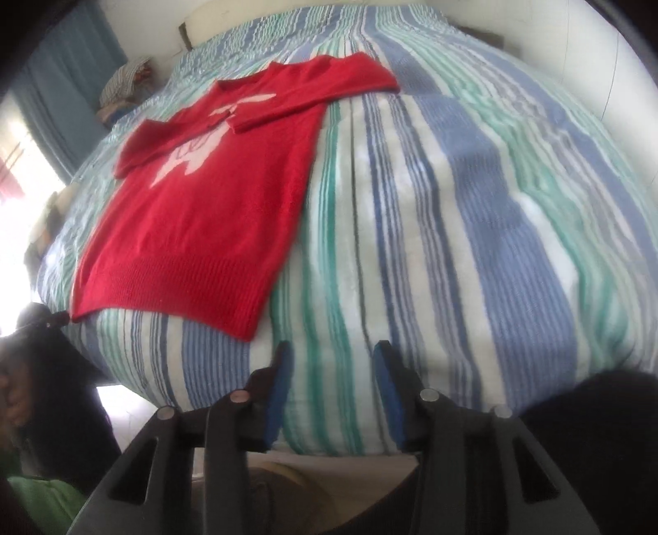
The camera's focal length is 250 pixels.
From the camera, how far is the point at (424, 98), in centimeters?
About 21.7 centimeters.
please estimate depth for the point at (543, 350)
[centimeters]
About 9.8 centimeters.
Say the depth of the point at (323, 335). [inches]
About 5.3 inches.
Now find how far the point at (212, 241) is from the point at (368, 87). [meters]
About 0.254 meters.
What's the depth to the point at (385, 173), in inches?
About 6.5 inches.
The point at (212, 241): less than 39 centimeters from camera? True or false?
True.
